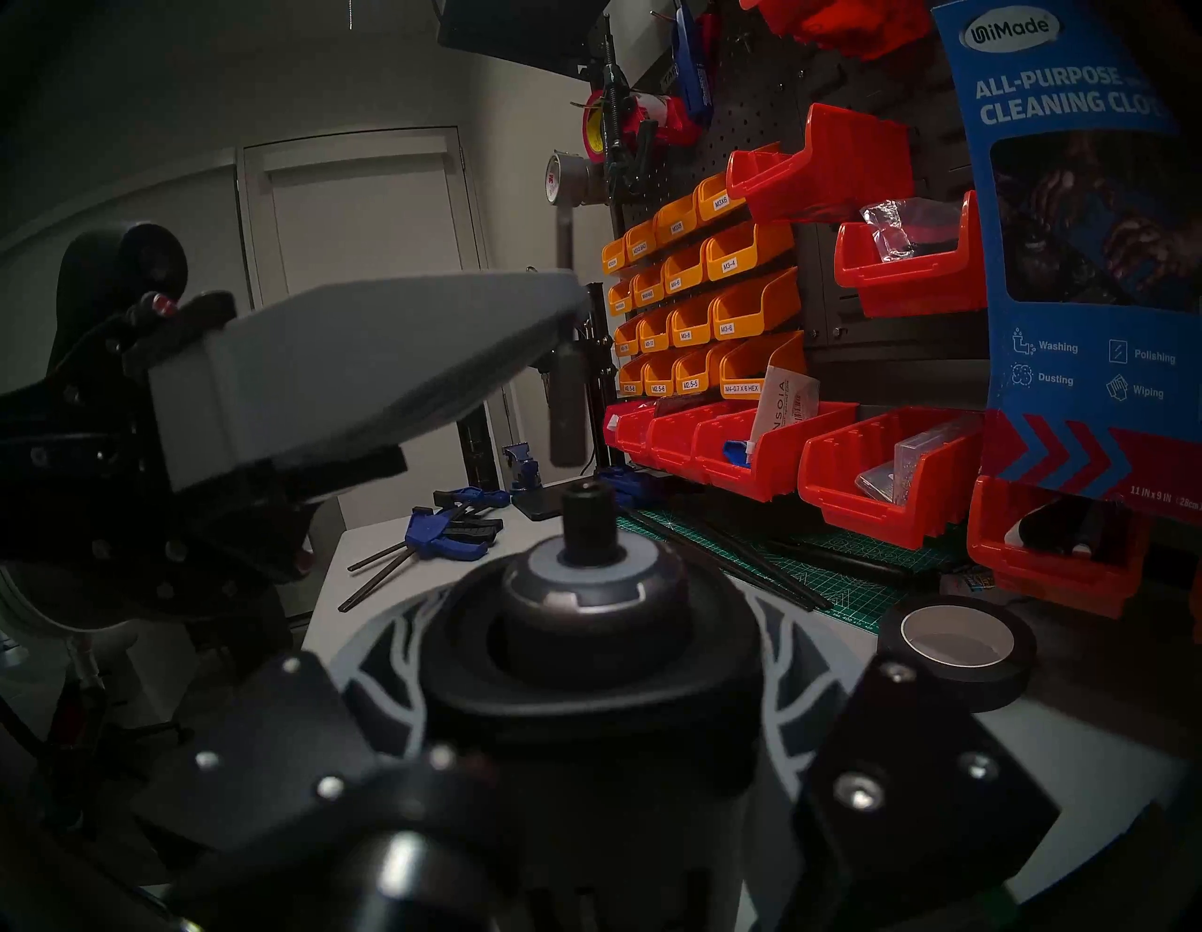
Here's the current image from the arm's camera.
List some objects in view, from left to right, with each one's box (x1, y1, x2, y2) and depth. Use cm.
orange storage bin: [607, 280, 634, 316]; 81.6 cm
orange storage bin: [614, 315, 642, 357]; 82.0 cm
green cutting mat: [618, 510, 965, 634]; 38.8 cm
orange storage bin: [624, 219, 657, 264]; 71.3 cm
orange storage bin: [631, 265, 664, 308]; 75.3 cm
orange storage bin: [636, 306, 671, 353]; 76.5 cm
red storage bin: [649, 401, 756, 484]; 59.3 cm
orange storage bin: [653, 193, 698, 248]; 60.7 cm
orange storage bin: [662, 244, 706, 296]; 66.1 cm
orange storage bin: [674, 343, 740, 395]; 70.0 cm
red storage bin: [694, 402, 858, 502]; 43.6 cm
orange storage bin: [703, 221, 794, 281]; 57.3 cm
orange storage bin: [710, 266, 801, 340]; 59.5 cm
orange storage bin: [720, 331, 806, 399]; 60.6 cm
red storage bin: [726, 103, 914, 223]; 33.1 cm
red storage bin: [797, 407, 982, 549]; 29.5 cm
red storage bin: [833, 191, 986, 318]; 24.9 cm
clear plastic bag: [861, 198, 962, 262]; 29.8 cm
black tape roll: [878, 595, 1036, 712]; 26.9 cm

